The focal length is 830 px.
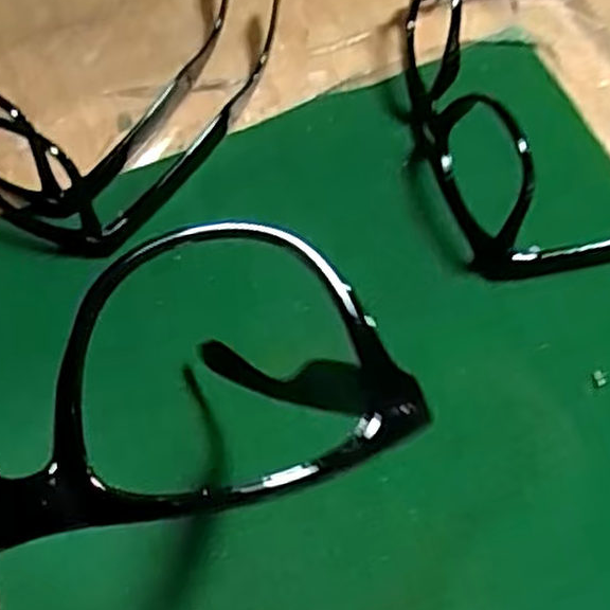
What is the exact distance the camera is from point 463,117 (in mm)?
330

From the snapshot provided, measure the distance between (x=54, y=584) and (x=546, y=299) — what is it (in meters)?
0.205

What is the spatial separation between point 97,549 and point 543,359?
17.3 cm

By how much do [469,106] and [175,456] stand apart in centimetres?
17.7

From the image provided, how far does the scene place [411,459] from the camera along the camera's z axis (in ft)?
0.960

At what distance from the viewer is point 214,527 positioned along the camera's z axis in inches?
11.13

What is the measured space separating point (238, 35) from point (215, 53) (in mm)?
22

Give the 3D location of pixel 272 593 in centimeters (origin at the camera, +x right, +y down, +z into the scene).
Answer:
(-1.1, 9.4, 27.6)

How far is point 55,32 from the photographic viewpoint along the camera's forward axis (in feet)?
1.211

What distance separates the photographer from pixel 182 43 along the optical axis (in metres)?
0.374

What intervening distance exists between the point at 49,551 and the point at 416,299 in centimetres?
15.8

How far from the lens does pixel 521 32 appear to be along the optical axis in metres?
0.381

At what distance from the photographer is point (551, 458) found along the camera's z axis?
0.299 meters

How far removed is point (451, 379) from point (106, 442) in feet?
0.414

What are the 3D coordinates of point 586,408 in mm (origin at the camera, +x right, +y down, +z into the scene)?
(102, 37, 306)

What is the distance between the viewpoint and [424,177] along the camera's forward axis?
0.346 m

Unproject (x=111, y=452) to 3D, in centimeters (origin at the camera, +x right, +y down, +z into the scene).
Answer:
(-6.9, 5.2, 29.9)

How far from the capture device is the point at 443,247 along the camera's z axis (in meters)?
0.332
